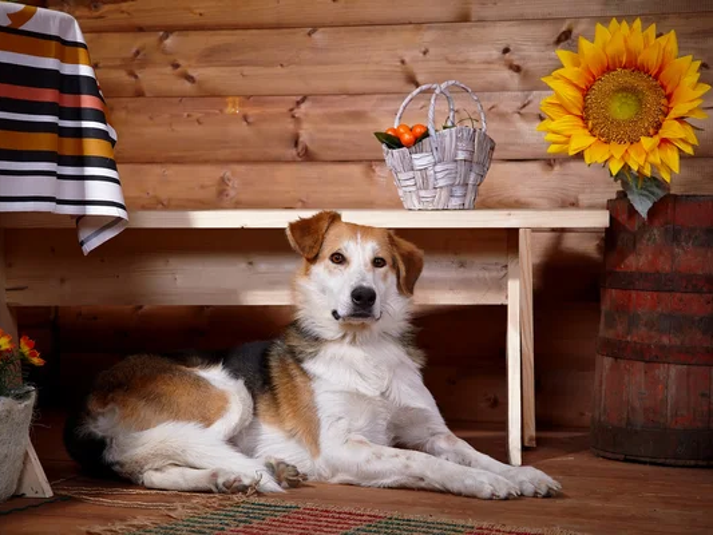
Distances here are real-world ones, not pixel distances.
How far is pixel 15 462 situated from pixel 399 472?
104cm

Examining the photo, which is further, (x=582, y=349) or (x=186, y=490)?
(x=582, y=349)

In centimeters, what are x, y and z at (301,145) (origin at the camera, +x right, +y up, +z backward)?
(-24, 53, -408)

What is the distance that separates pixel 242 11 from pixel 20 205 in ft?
6.01

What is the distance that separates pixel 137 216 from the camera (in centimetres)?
313

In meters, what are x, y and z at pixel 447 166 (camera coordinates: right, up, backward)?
(0.30, 0.33, -3.09)

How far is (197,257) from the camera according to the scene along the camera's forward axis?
11.3 feet

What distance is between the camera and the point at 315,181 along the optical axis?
160 inches

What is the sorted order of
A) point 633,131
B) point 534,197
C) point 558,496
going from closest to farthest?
point 558,496, point 633,131, point 534,197

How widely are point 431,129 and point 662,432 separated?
4.09ft

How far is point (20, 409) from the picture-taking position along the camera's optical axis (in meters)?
2.44

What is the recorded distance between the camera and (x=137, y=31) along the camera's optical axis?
424 centimetres

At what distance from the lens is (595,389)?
10.8 ft

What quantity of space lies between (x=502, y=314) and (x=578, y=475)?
1.14m

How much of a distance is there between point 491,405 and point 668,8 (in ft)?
5.74

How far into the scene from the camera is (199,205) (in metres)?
4.17

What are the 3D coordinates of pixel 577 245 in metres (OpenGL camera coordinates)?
(0.90, 0.09, -3.87)

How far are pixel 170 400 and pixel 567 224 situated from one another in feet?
4.49

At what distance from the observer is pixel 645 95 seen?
3.08 meters

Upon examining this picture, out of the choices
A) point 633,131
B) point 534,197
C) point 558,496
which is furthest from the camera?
point 534,197

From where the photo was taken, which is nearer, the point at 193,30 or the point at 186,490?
the point at 186,490

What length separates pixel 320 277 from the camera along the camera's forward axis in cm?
294

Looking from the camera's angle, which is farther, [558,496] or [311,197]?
[311,197]
